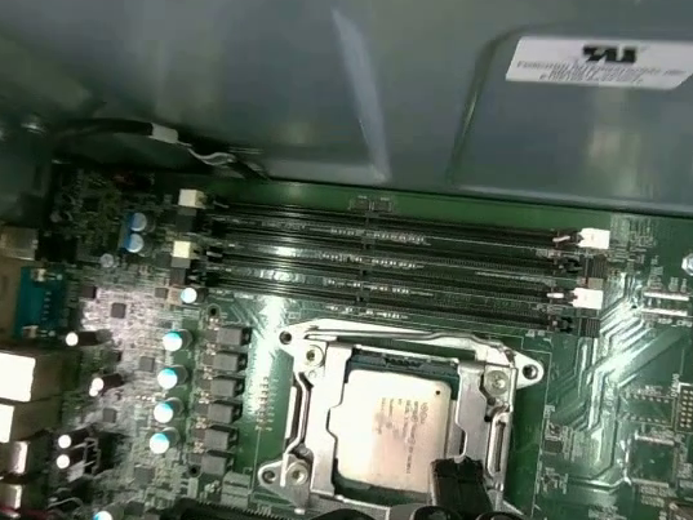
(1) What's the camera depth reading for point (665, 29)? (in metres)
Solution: 0.077
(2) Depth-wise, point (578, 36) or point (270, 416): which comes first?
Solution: point (578, 36)
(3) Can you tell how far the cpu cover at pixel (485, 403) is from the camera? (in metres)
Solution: 0.184
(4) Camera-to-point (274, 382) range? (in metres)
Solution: 0.204
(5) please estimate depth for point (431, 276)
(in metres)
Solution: 0.197
